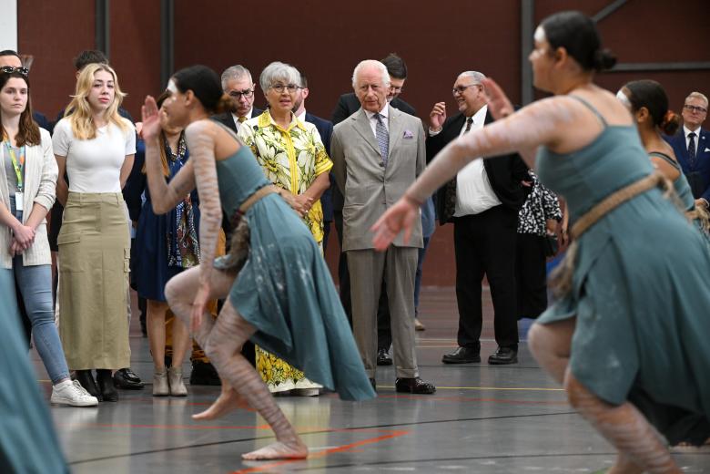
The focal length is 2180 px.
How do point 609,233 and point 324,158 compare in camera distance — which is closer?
point 609,233

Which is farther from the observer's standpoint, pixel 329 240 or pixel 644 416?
pixel 329 240

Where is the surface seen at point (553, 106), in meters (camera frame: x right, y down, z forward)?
(0.52, -0.34, 5.69)

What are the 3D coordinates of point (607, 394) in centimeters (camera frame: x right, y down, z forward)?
(66, 41, 568)

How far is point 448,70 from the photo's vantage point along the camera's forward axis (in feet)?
79.6

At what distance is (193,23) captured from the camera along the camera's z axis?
24921 mm

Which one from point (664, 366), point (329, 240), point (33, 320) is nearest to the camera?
point (664, 366)

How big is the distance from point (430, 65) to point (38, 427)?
20.5m

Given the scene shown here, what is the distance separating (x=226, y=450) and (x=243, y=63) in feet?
54.8

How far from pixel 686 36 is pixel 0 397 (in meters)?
20.2

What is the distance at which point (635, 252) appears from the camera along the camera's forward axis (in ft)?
18.5

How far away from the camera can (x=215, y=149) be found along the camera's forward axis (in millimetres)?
7907

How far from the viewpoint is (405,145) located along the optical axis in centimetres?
1137

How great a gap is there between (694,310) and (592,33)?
33.2 inches

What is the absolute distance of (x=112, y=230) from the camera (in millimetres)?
10764

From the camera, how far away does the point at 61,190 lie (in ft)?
35.4

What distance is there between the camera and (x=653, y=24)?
23.6m

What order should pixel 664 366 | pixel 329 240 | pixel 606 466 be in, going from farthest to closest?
pixel 329 240, pixel 606 466, pixel 664 366

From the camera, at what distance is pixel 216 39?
24881 millimetres

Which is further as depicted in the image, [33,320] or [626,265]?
[33,320]

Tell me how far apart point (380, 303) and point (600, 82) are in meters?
10.2

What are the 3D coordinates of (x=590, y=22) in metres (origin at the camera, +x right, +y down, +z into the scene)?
(0.65, -0.59, 5.99)

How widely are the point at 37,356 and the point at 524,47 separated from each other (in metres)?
11.1
